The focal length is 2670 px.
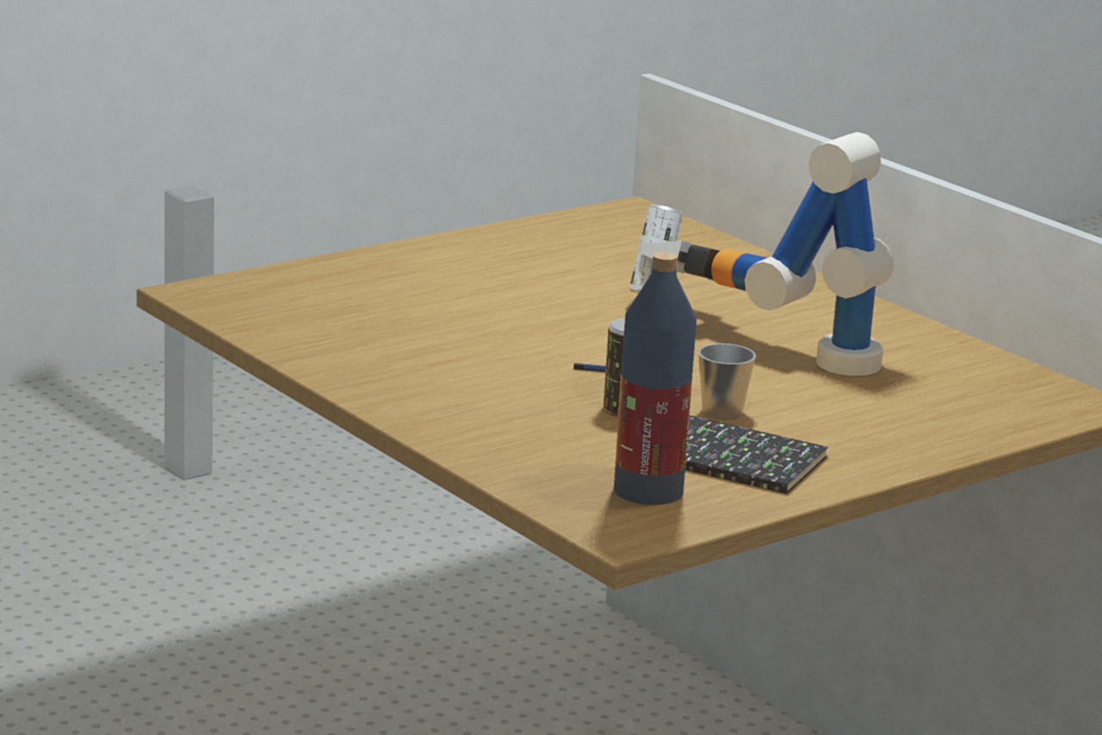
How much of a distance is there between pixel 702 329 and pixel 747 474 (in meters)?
0.567

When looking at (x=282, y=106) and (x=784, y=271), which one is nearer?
(x=784, y=271)

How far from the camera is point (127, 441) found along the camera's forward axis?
5371 millimetres

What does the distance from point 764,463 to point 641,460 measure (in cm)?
20.6

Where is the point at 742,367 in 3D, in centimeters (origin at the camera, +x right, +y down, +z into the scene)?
(25.4, 0.1, 355.1)

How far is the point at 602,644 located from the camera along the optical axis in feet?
15.239

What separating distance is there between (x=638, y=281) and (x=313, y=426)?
5.546 feet

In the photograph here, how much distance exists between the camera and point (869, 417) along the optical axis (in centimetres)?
361.9

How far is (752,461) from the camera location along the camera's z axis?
3420mm

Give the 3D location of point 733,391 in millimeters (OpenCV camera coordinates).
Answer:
(243, 32, 3563)

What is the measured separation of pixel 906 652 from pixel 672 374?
1.109m

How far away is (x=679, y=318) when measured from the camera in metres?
3.233

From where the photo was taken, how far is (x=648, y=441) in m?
3.278

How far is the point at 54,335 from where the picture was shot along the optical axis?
5.646 m

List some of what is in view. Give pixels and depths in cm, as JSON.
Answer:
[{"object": "book", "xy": [750, 455], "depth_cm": 343.8}, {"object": "cup", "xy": [724, 379], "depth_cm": 355.4}]

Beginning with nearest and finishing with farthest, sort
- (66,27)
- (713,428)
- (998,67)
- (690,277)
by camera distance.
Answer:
(713,428), (690,277), (66,27), (998,67)

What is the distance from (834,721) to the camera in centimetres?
435.1

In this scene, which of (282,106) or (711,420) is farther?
(282,106)
